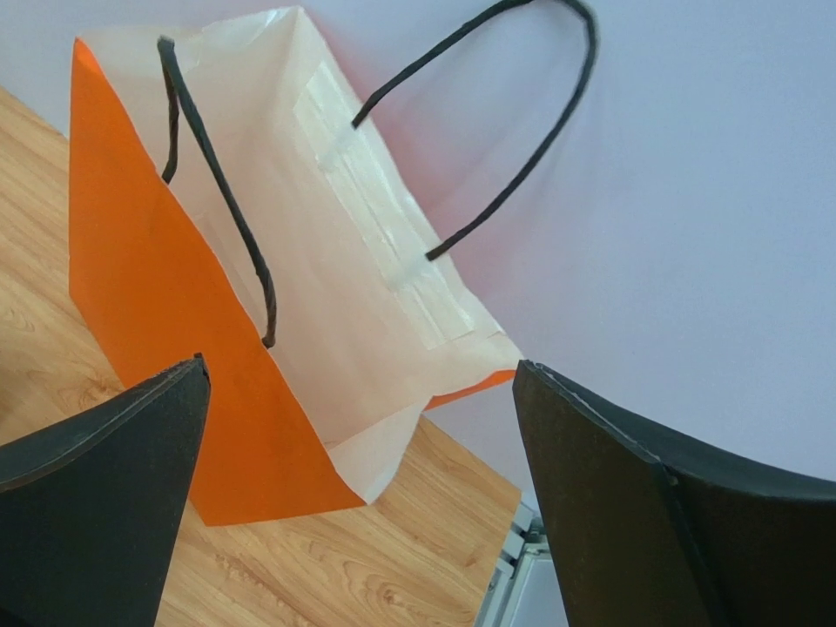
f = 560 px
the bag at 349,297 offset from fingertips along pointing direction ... 14.0 centimeters
